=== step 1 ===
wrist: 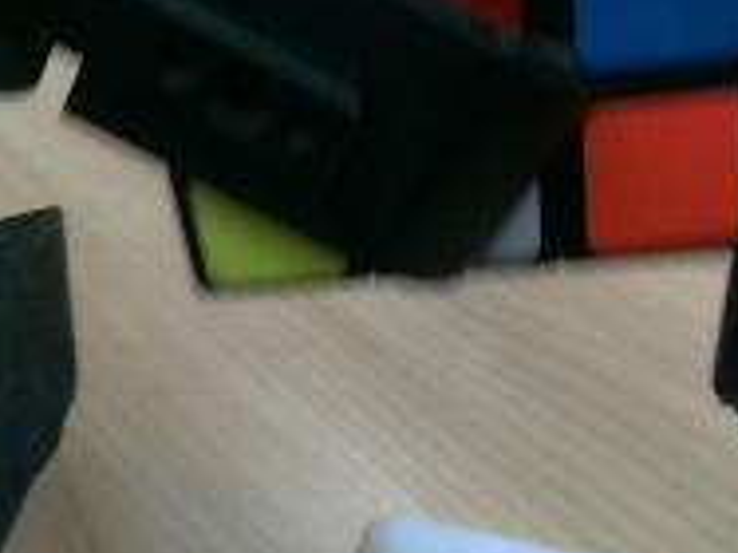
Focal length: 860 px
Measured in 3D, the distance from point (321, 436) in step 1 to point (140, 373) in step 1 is 2.1 inches.
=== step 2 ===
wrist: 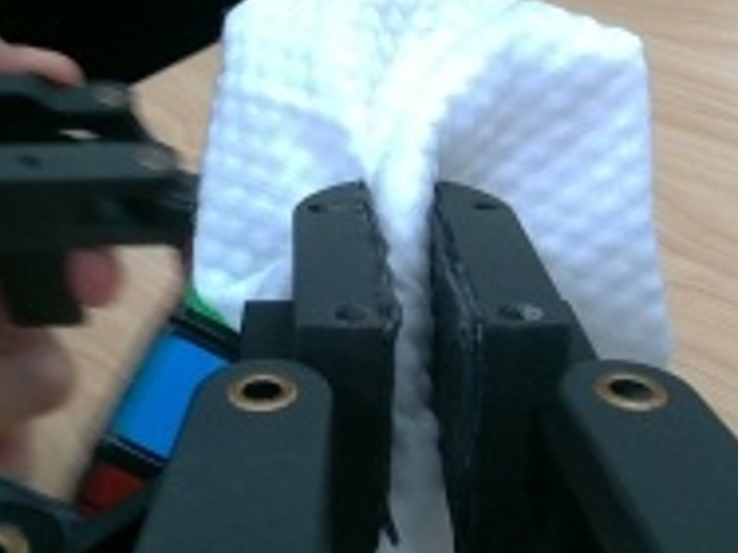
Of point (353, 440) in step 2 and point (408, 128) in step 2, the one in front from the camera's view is point (353, 440) in step 2.
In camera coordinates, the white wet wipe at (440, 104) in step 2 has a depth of 4.2 inches.
